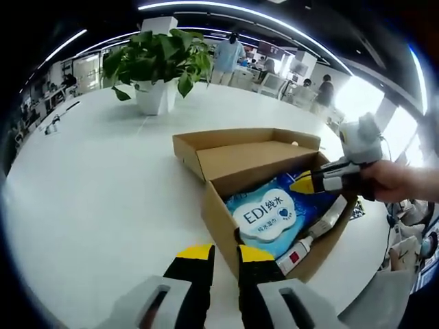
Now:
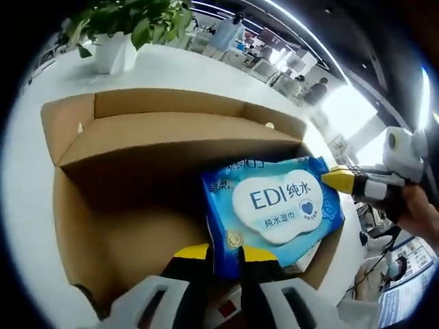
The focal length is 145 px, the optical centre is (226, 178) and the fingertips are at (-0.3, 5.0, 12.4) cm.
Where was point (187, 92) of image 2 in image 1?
[234, 129]
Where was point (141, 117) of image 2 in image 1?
[208, 154]
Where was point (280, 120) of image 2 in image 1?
[300, 138]
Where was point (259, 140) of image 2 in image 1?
[289, 158]
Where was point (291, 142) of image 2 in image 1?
[311, 154]
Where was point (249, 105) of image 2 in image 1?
[276, 131]
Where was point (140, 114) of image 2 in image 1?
[205, 150]
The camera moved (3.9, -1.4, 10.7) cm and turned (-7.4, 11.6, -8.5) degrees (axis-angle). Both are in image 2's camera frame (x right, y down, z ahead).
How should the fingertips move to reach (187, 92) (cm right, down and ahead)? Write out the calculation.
In image 1: (234, 129)
Lens distortion: too large to triangulate
Depth by eye: about 20.4 cm
Right of the camera: about -6.5 cm
Down from the camera: about -14.4 cm
From the fingertips = (right, down, depth) - fingertips = (-6.5, -14.4, 20.4) - (-0.3, 5.0, 12.4) = (-6.2, -19.4, 8.0) cm
Between the fingers? no
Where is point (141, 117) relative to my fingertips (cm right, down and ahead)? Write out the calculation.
In image 1: (208, 154)
Lens distortion: too large to triangulate
Depth by eye: about 14.4 cm
Right of the camera: about -10.4 cm
Down from the camera: about -7.5 cm
From the fingertips = (right, down, depth) - fingertips = (-10.4, -7.5, 14.4) - (-0.3, 5.0, 12.4) = (-10.1, -12.5, 2.0) cm
Between the fingers? no
